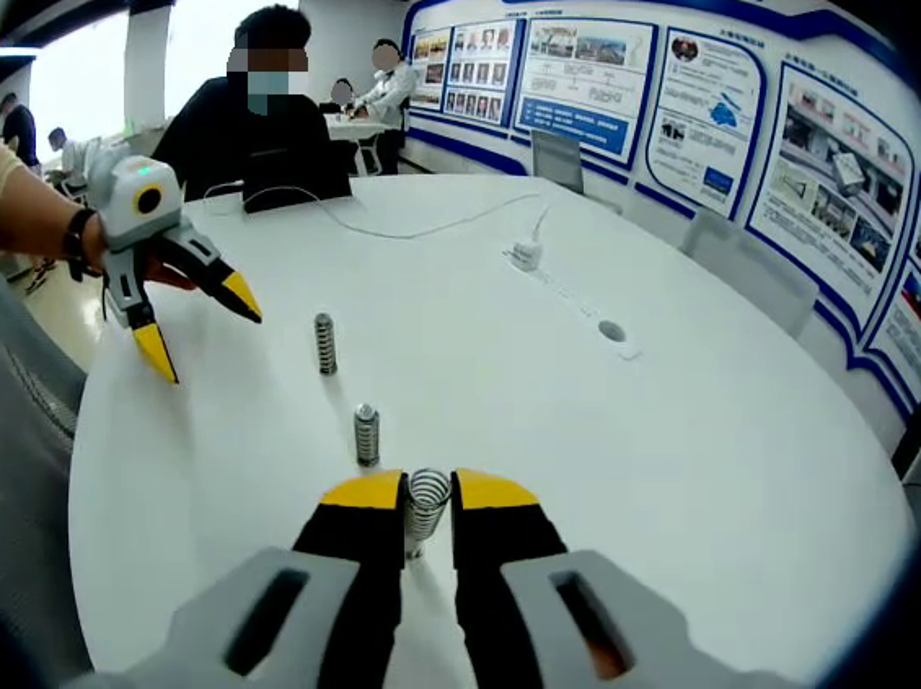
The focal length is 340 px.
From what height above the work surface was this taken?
220 millimetres.

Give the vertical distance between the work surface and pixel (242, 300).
63 millimetres.

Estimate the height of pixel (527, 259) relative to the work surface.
23 millimetres.

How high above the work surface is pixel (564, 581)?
153 millimetres.

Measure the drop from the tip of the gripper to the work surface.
99 millimetres.

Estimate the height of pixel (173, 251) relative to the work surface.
101 millimetres.

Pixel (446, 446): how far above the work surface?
0 millimetres.

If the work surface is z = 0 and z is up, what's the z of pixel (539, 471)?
0 millimetres.

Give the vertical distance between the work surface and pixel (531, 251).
35 millimetres.

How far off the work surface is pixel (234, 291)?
70 millimetres.

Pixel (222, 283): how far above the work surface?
76 millimetres.

